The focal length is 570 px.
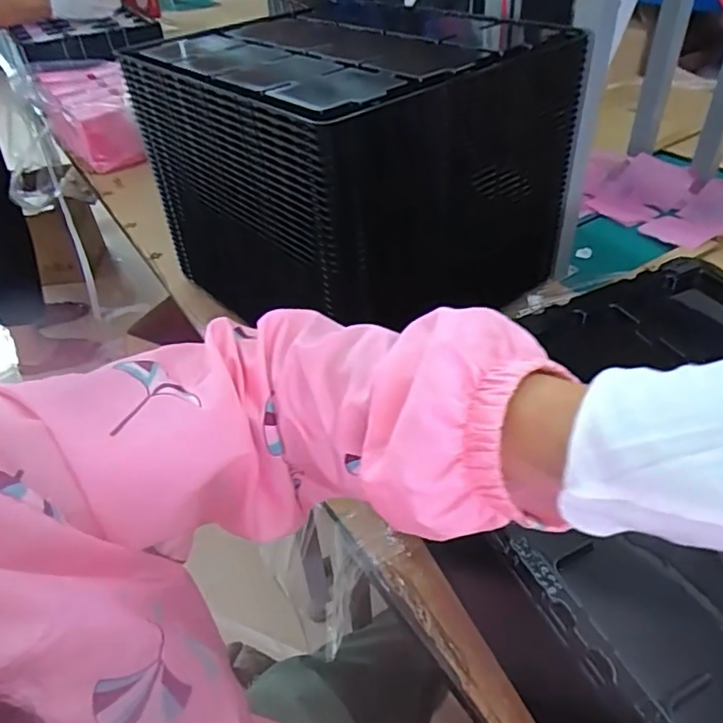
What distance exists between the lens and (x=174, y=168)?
0.654m

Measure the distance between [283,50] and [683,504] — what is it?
0.558 metres

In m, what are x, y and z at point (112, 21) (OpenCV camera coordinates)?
(-0.575, -0.787, 1.327)

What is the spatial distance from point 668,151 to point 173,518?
1.076 m

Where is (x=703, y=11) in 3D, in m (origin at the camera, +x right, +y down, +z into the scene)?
(1.249, -1.275, 2.091)

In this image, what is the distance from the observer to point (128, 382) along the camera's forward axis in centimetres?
24.8

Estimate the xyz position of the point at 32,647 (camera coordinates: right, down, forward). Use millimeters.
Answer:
(-105, 91, 182)

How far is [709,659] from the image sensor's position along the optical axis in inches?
12.50

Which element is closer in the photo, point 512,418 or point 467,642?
point 512,418

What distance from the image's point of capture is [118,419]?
0.768ft

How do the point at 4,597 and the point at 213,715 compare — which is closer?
the point at 4,597

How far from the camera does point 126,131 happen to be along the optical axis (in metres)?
1.056

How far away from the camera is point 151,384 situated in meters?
0.249

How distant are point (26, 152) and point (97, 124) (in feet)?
2.859

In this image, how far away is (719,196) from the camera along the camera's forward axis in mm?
843

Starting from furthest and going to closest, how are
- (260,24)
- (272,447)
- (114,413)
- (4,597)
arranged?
(260,24), (272,447), (114,413), (4,597)

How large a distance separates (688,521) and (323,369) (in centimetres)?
15.8

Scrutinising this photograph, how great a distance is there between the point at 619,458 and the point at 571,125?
0.537 metres

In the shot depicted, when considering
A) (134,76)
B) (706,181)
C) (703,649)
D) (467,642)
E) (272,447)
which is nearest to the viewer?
(272,447)

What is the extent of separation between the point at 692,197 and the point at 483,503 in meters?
0.851

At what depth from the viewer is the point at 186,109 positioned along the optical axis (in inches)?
21.67

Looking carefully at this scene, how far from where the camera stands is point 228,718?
25.9 centimetres

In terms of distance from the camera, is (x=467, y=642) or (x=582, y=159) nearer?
(x=467, y=642)
